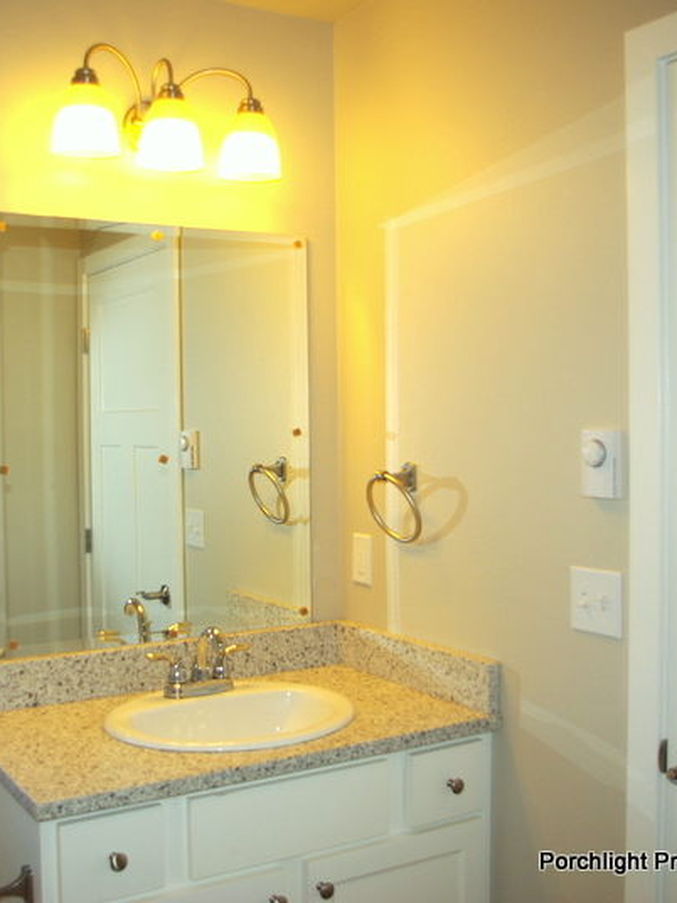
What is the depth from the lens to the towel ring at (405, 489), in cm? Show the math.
Edges: (405, 462), (405, 543)
Actual size parallel to the image plane ≈ 17.6 cm
Size in pixels = 543 - 462 = 81 px
Focal length ≈ 1010 px
Depth = focal length * actual size / size in pixels = 1010 * 17.6 / 81 = 219.5 cm
